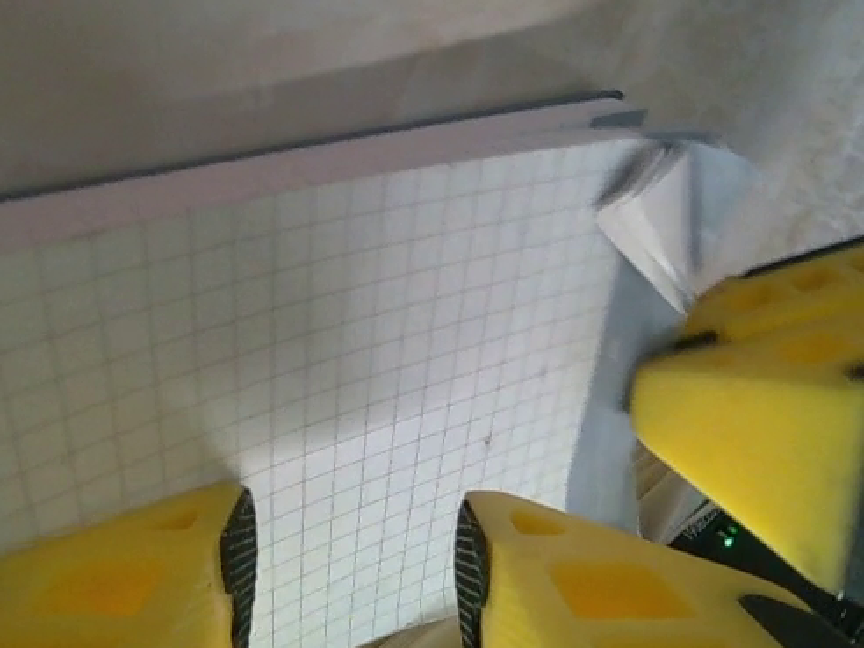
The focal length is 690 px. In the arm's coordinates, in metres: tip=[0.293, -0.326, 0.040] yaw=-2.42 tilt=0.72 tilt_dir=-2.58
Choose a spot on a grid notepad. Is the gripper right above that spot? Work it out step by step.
Grid notepad: at (327, 334)
Spot straight below the gripper: (267, 435)
Offset right in the picture ≈ 0.013 m
Offset up in the picture ≈ 0.014 m
Picture right, in the arm's axes = (cos(yaw), sin(yaw)) = (cos(-2.42), sin(-2.42)) = (-0.751, -0.661)
Picture up, in the arm's axes = (-sin(yaw), cos(yaw)) = (0.661, -0.751)
Move = offset right · picture right + offset up · picture up = 0.013 · (-0.751, -0.661) + 0.014 · (0.661, -0.751) = (-0.001, -0.019) m
New position = tip + move = (0.293, -0.326) + (-0.001, -0.019) = (0.292, -0.345) m
Length of the move = √((-0.001)² + (-0.019)²) = 0.019 m
Lined up (within 0.02 m)? 0.019 < 0.02, so yes
